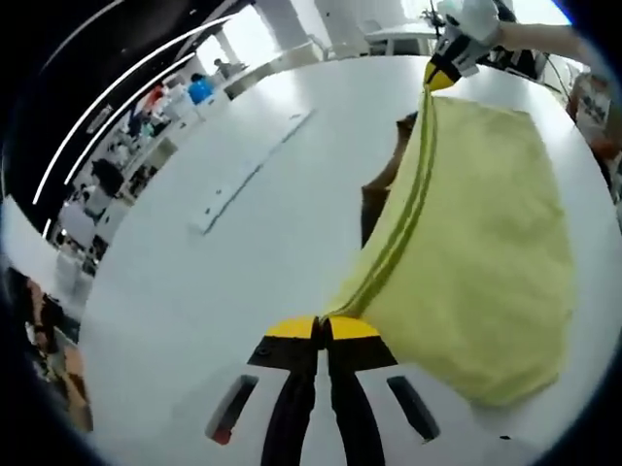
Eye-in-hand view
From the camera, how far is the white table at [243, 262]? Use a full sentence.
The z-distance from the camera to the white table at [243, 262] is 192 mm.
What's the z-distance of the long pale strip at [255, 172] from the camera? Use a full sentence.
Along the camera's viewing axis, the long pale strip at [255, 172] is 278 mm out.
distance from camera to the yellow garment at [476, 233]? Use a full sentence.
Seen from the camera, the yellow garment at [476, 233] lies at a depth of 122 mm.
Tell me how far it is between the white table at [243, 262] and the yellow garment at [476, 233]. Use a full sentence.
In the real scene, the white table at [243, 262] and the yellow garment at [476, 233] are separated by 207 mm, point to point.
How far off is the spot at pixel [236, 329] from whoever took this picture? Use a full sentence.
Seen from the camera, the spot at pixel [236, 329] lies at a depth of 153 mm.
